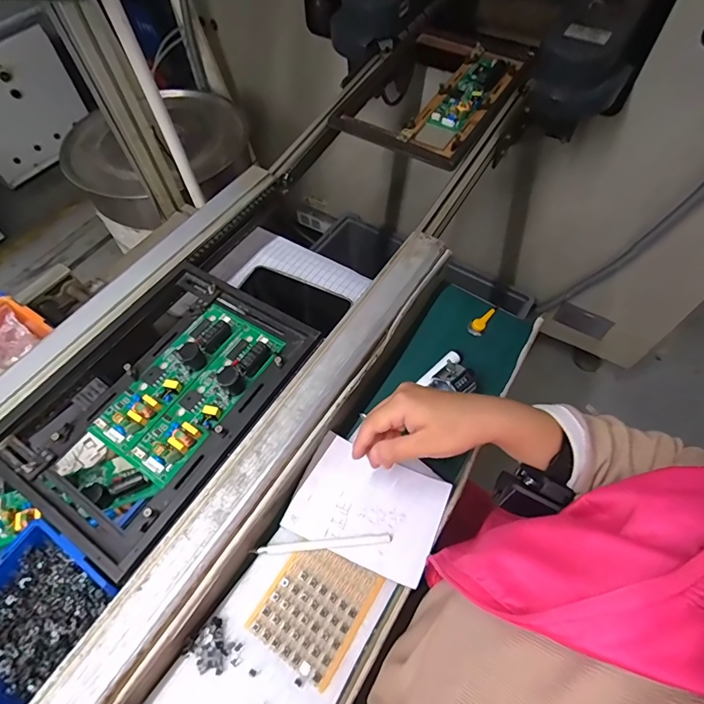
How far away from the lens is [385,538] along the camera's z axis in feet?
1.380

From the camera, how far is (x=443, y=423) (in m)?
0.346

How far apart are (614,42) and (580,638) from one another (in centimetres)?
86.5

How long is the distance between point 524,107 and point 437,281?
1.259 feet

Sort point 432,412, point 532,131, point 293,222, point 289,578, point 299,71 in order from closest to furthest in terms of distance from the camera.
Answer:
point 432,412, point 289,578, point 532,131, point 299,71, point 293,222

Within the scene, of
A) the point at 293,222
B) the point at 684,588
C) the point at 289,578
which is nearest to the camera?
the point at 684,588

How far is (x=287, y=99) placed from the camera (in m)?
1.302

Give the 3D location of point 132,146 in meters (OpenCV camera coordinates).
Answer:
(-0.352, -0.329, 0.691)

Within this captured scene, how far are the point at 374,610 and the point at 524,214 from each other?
104.4cm

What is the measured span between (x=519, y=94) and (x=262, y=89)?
884 mm

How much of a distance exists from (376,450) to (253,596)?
182 millimetres

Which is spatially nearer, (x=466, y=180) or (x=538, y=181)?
(x=466, y=180)

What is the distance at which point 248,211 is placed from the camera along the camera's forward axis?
644 millimetres

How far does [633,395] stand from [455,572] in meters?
1.451

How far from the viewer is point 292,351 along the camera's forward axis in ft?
1.593

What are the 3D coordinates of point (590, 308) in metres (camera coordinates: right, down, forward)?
(0.630, -0.114, 1.141)

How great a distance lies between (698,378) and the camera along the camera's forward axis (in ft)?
4.608

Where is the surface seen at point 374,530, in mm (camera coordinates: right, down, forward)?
(22, 176, 427)

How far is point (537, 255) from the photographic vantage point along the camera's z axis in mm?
1201

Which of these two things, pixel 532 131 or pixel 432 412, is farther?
pixel 532 131

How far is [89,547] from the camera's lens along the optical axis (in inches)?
14.94

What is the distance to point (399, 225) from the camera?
4.245 ft

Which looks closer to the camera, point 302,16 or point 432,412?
point 432,412
